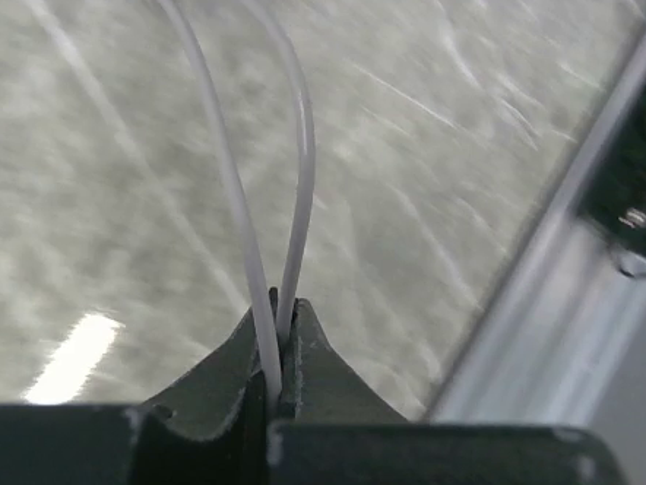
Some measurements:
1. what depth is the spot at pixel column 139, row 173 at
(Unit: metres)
0.347 metres, roughly.
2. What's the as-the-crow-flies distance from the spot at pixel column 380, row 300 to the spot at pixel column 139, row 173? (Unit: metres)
That's roughly 0.169 metres.
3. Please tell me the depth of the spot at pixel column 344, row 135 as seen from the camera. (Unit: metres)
Depth: 0.374 metres.
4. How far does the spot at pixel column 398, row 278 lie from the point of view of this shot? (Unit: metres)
I'd estimate 0.369 metres.
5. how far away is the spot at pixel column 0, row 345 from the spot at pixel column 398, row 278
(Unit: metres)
roughly 0.240 metres
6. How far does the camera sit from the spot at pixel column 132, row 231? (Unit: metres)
It's roughly 0.342 metres from the lens.
